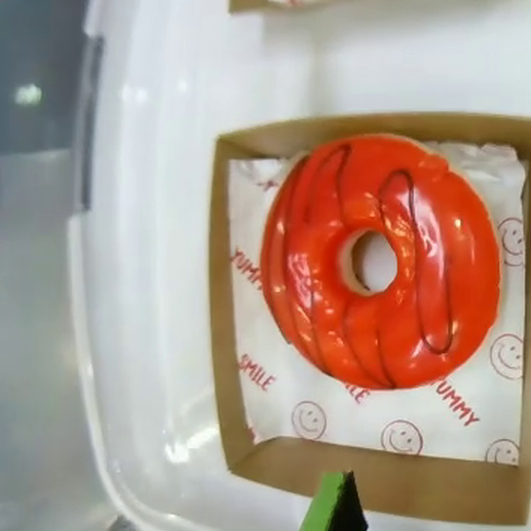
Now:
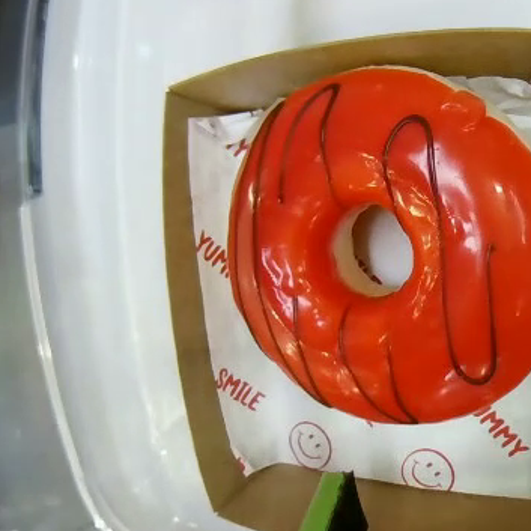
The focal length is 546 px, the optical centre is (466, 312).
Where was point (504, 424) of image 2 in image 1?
[461, 400]
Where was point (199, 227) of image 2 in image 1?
[234, 243]
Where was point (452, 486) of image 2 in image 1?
[420, 451]
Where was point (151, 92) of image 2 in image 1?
[192, 134]
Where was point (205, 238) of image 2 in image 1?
[238, 252]
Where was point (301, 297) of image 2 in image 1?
[316, 292]
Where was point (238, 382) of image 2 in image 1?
[255, 366]
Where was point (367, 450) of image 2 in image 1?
[354, 422]
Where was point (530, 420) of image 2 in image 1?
[480, 397]
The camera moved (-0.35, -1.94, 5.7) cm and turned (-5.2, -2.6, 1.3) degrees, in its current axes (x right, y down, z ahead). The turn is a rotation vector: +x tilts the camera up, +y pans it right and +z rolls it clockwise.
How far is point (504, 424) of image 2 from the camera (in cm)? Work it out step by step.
In image 1: (461, 400)
Lens distortion: small
With the camera's turn undone = (461, 400) rotated by (5.2, 2.6, -1.3) degrees = (487, 350)
Shift in y = 350 − 424 = -74 px
Pixels from centre = 350 − 312 = 38 px
Depth = (focal length × move down − pixels from centre × move ahead) / shift = (546 × (-1.94) − 38 × 5.7) / (-74) = (-1059.24 − 216.6) / (-74) = -1275.84 / (-74) = 17.2 cm
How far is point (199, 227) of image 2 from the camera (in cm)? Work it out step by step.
In image 1: (234, 243)
Lens distortion: too large to triangulate
Depth ≈ 16.1 cm
